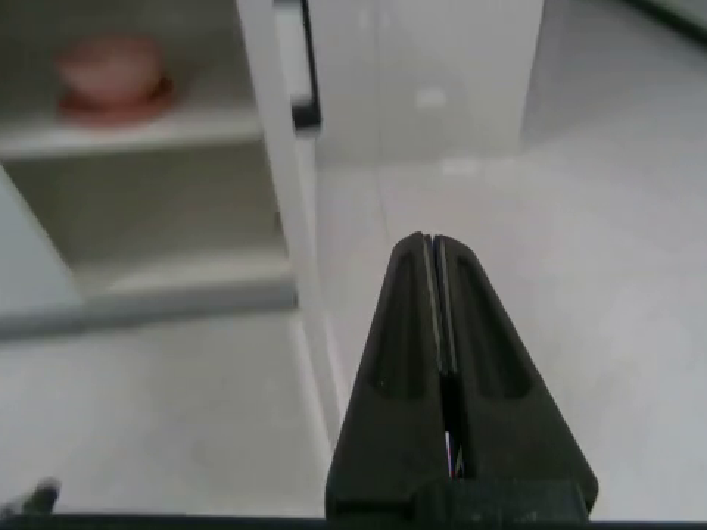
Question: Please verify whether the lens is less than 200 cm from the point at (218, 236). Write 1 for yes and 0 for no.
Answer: 1

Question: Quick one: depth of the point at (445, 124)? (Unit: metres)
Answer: 1.320 m.

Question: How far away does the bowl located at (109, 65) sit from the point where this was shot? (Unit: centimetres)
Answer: 71.2 cm.

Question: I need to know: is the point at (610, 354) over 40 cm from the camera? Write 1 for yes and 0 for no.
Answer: 1

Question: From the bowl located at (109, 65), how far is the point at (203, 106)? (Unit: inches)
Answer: 5.3 in.

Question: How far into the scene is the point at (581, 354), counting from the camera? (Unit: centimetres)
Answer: 83.7 cm.

